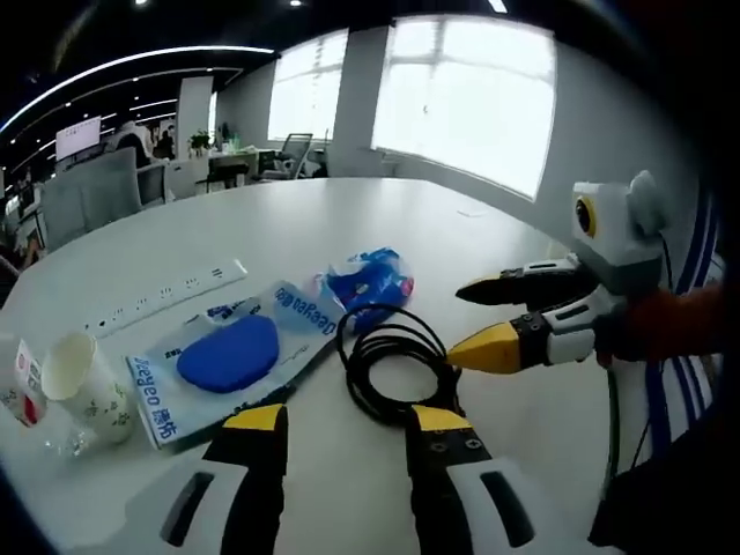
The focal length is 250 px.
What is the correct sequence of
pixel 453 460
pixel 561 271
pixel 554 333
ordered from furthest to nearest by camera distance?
1. pixel 561 271
2. pixel 554 333
3. pixel 453 460

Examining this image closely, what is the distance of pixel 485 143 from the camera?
143.6 centimetres

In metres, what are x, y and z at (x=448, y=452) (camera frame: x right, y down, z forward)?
(0.030, 0.054, 0.067)

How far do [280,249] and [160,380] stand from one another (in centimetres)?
28.2

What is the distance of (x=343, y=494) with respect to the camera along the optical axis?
134 millimetres

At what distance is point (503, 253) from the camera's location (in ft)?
1.639

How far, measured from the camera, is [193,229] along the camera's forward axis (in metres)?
0.442

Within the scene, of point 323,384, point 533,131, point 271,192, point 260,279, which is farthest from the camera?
point 533,131

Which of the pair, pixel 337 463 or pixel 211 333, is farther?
pixel 211 333

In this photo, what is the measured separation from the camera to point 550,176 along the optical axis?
3.773ft

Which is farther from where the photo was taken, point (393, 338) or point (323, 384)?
point (393, 338)

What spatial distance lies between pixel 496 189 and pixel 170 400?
6.542 ft

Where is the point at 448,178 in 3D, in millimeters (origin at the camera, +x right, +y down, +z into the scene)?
(711, -936, 1759)

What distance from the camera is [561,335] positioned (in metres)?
0.101

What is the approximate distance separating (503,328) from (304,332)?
0.188 metres

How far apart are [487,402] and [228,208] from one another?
26.29 inches

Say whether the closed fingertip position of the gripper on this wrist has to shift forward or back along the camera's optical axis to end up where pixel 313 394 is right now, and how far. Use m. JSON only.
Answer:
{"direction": "forward", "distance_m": 0.076}

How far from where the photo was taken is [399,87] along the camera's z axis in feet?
5.460

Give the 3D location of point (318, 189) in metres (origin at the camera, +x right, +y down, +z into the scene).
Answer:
(-0.134, -0.327, 0.714)

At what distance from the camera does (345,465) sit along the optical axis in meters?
0.153

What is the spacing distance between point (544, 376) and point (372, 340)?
0.224 m

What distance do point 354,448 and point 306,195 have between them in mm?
641

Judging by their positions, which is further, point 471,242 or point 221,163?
point 221,163

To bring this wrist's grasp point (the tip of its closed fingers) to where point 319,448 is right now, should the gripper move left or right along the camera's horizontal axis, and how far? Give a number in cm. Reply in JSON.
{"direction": "left", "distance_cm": 3.0}

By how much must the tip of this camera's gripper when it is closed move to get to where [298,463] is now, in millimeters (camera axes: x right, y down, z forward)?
(-45, 79, 25)

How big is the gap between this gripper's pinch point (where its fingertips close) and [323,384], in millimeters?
97

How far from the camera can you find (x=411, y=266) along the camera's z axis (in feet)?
1.266
